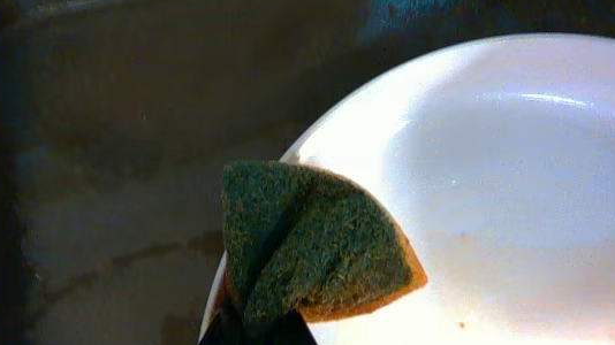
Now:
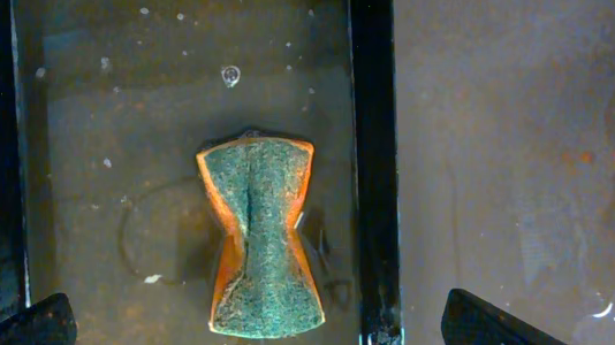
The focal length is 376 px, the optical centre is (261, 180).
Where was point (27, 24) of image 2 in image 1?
out of view
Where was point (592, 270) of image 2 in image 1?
out of view
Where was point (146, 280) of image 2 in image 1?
out of view
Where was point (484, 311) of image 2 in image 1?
on the gripper
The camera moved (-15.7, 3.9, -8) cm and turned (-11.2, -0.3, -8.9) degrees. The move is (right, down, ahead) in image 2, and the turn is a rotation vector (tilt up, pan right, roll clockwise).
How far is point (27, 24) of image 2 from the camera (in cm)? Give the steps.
In image 1: out of view, so can't triangulate
Estimated depth: about 19.1 cm
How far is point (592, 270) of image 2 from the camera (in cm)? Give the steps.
In image 1: out of view, so can't triangulate
Estimated depth: about 20.1 cm
